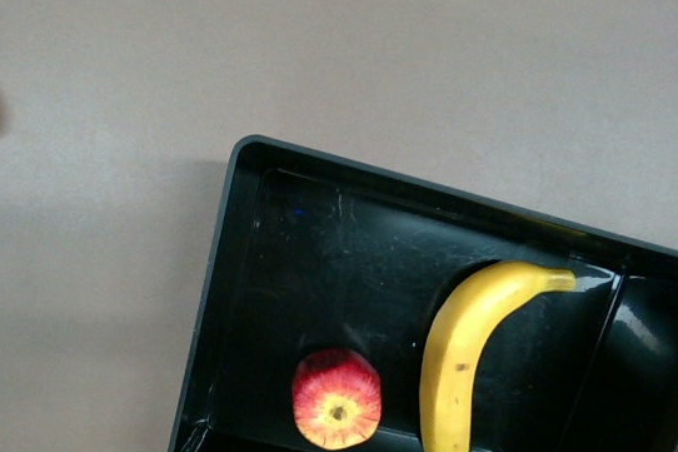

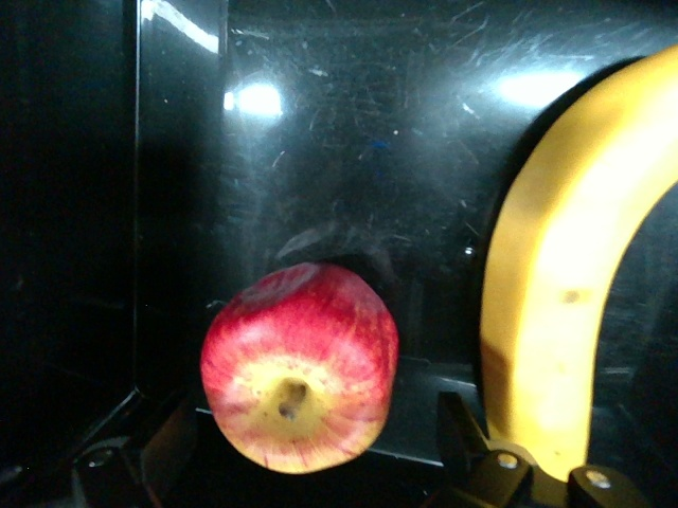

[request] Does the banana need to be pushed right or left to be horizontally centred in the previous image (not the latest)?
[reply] Left.
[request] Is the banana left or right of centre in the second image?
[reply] Right.
